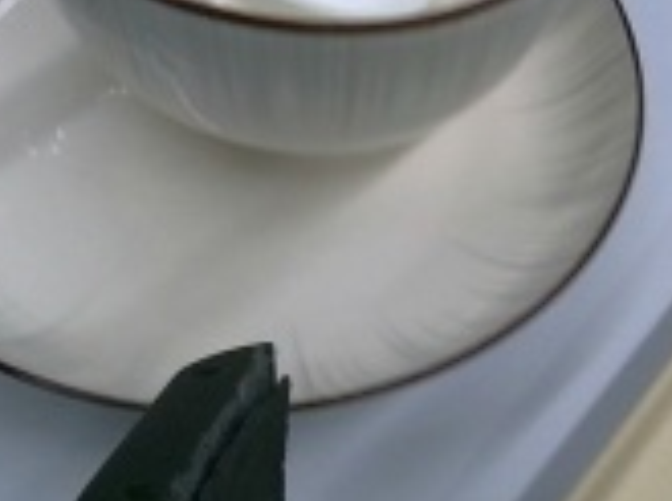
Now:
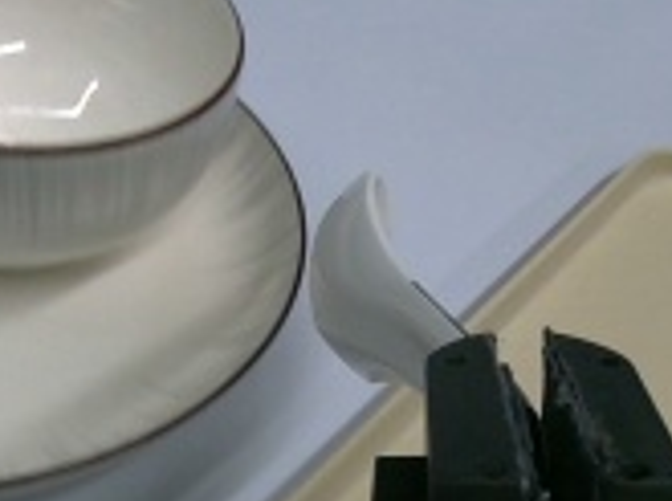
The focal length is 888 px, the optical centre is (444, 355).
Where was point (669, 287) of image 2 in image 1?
out of view
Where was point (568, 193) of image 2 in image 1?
out of view
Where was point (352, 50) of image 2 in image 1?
out of view
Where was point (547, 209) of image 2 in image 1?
out of view
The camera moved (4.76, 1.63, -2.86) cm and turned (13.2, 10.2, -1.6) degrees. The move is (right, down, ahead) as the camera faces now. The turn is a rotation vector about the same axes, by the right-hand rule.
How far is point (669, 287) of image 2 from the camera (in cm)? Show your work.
Same point in image 1: out of view, so can't triangulate
Depth ~ 33.5 cm
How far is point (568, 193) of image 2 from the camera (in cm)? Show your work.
Same point in image 1: out of view, so can't triangulate
Depth ~ 36.2 cm
